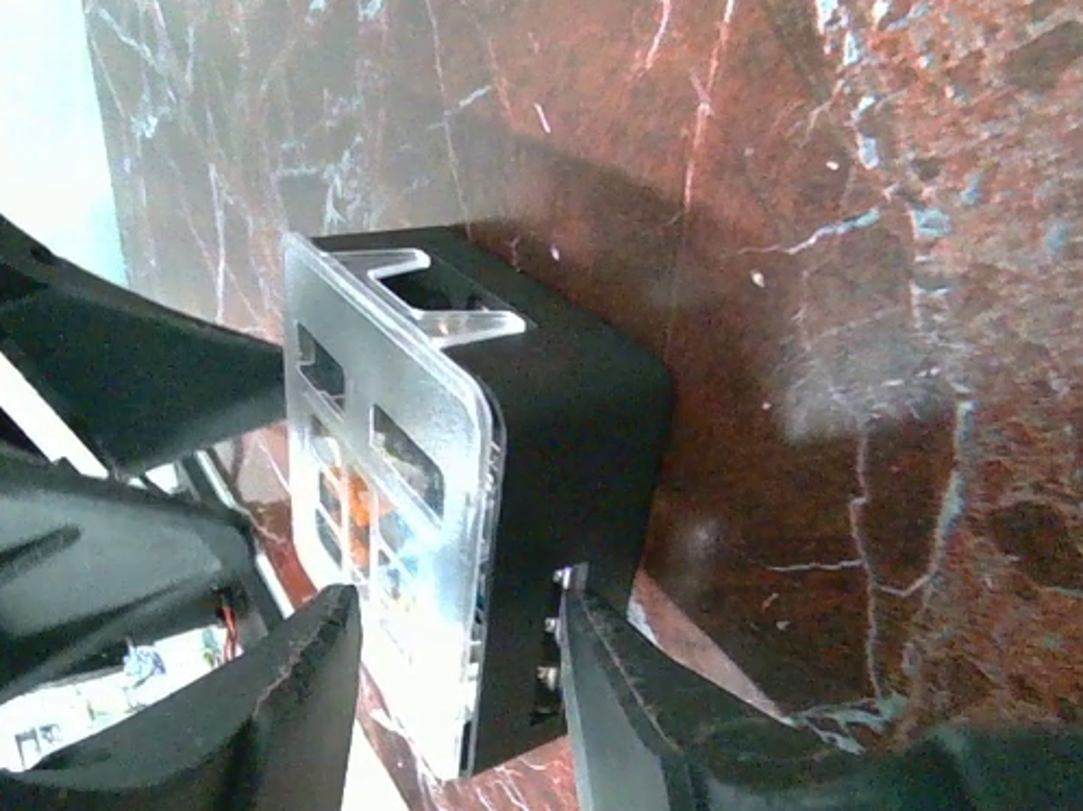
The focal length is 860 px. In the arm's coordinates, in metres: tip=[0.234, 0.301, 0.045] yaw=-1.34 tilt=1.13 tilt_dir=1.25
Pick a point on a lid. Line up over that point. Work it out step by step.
Lid: at (394, 438)
Spot straight below the gripper: (436, 600)
Gap right in the picture ≈ -0.012 m
Gap up in the picture ≈ 0.026 m
Picture right, in the arm's axes = (cos(yaw), sin(yaw)) = (cos(-1.34), sin(-1.34)) = (0.229, -0.973)
Picture up, in the arm's axes = (-sin(yaw), cos(yaw)) = (0.973, 0.229)
Move = gap right × picture right + gap up × picture up = -0.012 × (0.229, -0.973) + 0.026 × (0.973, 0.229) = (0.023, 0.018) m
Goal = tip + move = (0.234, 0.301) + (0.023, 0.018) = (0.257, 0.319) m
Length of the move = √(0.023² + 0.018²) = 0.029 m
Already lined up (within 0.02 m)? 0.029 ≥ 0.02, so no
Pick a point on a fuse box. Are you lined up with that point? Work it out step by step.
Fuse box: at (514, 470)
Spot straight below the gripper: (436, 600)
Gap right in the picture ≈ 0.019 m
Gap up in the picture ≈ 0.028 m
Picture right, in the arm's axes = (cos(yaw), sin(yaw)) = (cos(-1.34), sin(-1.34)) = (0.229, -0.973)
Picture up, in the arm's axes = (-sin(yaw), cos(yaw)) = (0.973, 0.229)
Move = gap right × picture right + gap up × picture up = 0.019 × (0.229, -0.973) + 0.028 × (0.973, 0.229) = (0.032, -0.012) m
Goal = tip + move = (0.234, 0.301) + (0.032, -0.012) = (0.266, 0.289) m
Length of the move = √(0.032² + (-0.012)²) = 0.034 m
Lined up (within 0.02 m)? 0.034 ≥ 0.02, so no
